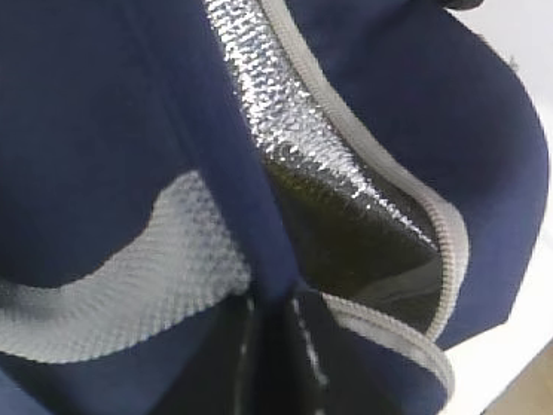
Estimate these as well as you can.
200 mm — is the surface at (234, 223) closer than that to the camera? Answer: yes
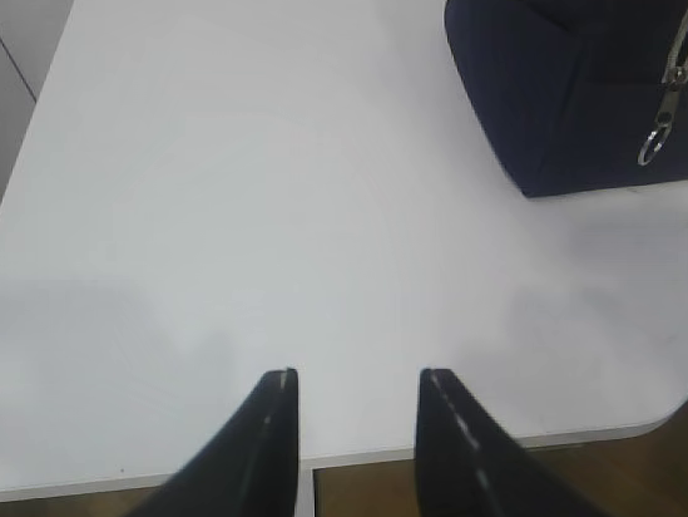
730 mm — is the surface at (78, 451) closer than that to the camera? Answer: yes
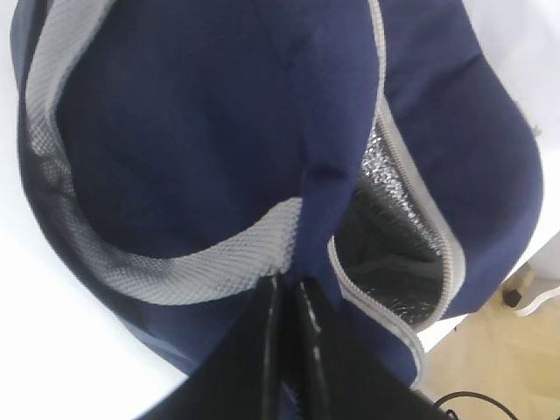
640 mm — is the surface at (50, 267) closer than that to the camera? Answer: yes
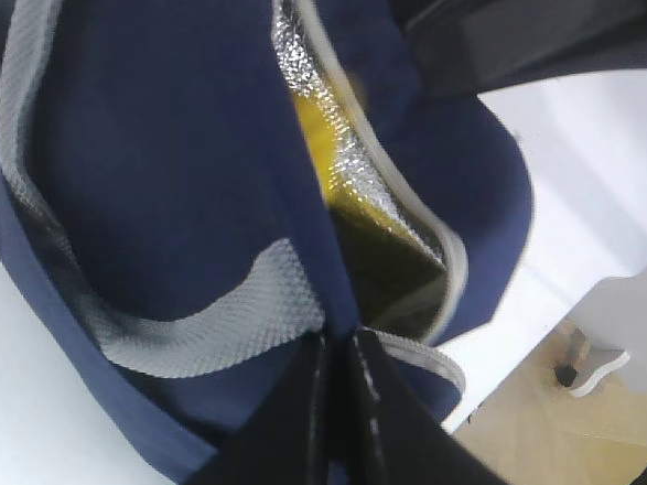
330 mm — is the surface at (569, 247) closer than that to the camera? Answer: no
